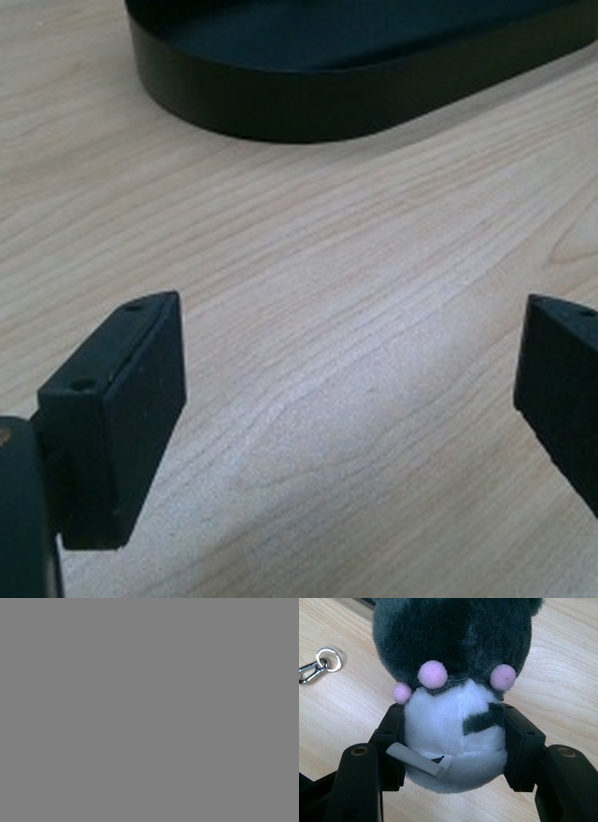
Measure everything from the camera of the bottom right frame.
Camera distance of the small plush toy at <455, 686>? A rough figure will do.
Its depth is about 3 inches.

Checking: how far is the spot at <358, 735> from the small plush toy at <455, 686>? A rough figure will do.
Around 9 inches, point to point.

Can you estimate how far the spot at <579, 663> is from the spot at <463, 644>? A rough figure will do.
Around 9 inches.

How far is the spot at <358, 735> from me, looking through this camera? A rough figure will do.
Approximately 10 inches.

